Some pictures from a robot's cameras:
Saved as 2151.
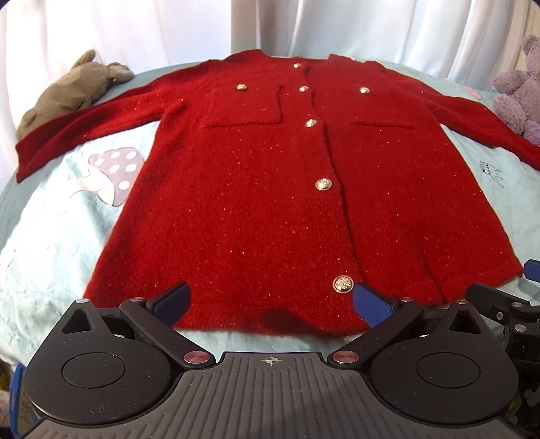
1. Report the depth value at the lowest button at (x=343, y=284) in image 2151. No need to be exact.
196 millimetres
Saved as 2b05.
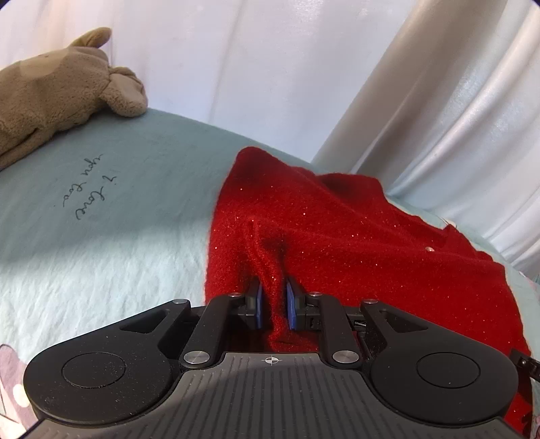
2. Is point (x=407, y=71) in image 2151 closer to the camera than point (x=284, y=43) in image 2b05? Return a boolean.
False
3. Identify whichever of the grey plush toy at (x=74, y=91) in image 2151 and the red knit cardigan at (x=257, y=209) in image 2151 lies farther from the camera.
The grey plush toy
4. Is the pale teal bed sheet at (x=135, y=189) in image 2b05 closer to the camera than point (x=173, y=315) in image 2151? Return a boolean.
False
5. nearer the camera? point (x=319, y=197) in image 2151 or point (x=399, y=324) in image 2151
Point (x=399, y=324) in image 2151
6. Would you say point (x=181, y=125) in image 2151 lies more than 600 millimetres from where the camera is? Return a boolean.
False
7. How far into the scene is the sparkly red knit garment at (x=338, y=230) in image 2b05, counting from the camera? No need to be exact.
203 millimetres
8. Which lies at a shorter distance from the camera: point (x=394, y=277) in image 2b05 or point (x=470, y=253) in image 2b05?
Point (x=394, y=277) in image 2b05
